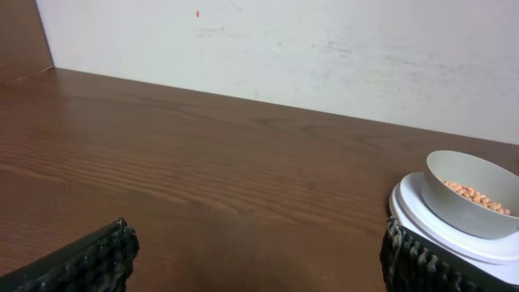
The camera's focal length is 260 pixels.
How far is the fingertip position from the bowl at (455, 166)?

36.8 cm

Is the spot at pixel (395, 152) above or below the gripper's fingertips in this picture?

above

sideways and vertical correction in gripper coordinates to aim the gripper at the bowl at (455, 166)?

26.3 cm to the right, 10.7 cm down

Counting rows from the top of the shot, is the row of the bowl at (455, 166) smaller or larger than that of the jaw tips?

smaller

